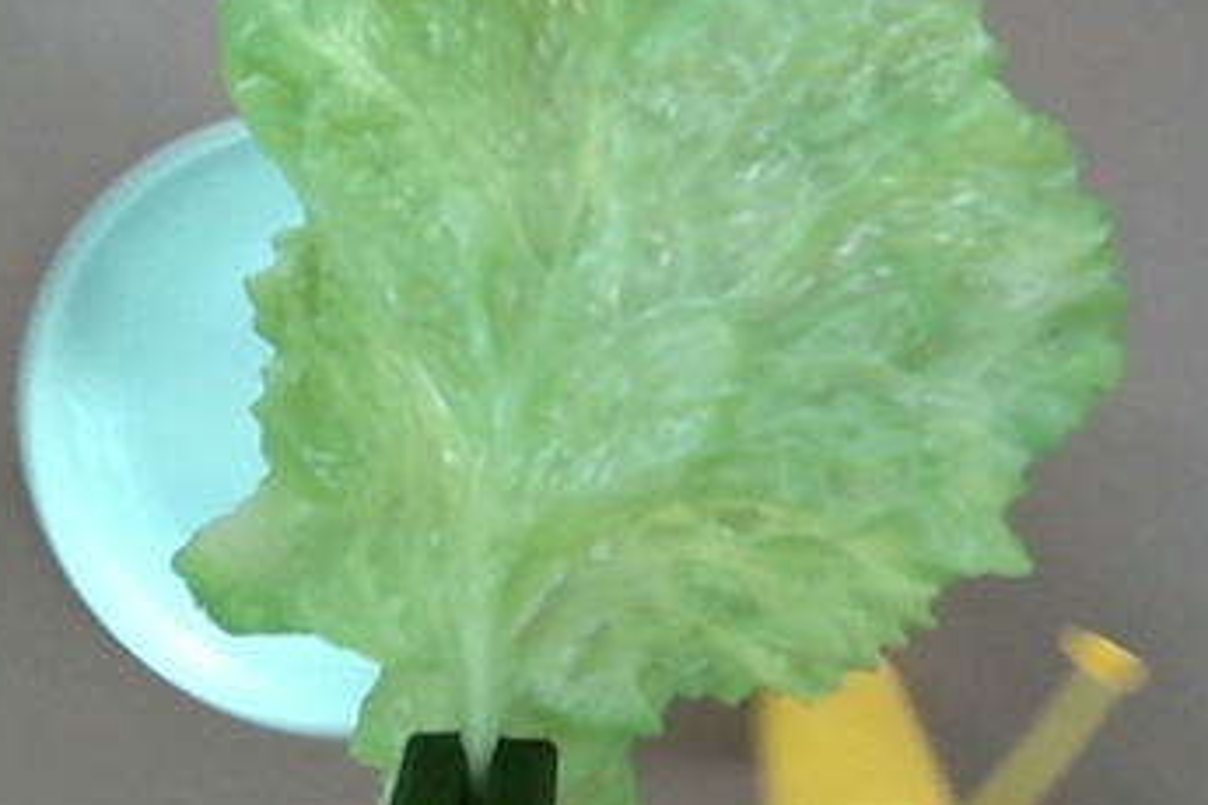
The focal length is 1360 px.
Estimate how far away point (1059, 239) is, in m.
0.160
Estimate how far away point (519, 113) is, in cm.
15.1
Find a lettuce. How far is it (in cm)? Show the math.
Pixel: (688, 306)
Opposite edges: (262, 330), (1092, 397)
Apparent size = √((1092 - 262)² + (397 - 330)²) = 833 px
True size ≈ 9.8 cm
Distance from the camera = focal length × true size / apparent size = 1360 × 9.8 / 833 = 16.0 cm
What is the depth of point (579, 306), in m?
0.150
